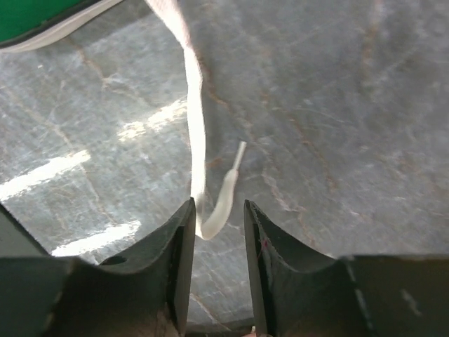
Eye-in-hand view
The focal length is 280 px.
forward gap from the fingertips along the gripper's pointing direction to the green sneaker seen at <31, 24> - 0.030m
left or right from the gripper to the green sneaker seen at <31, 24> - left
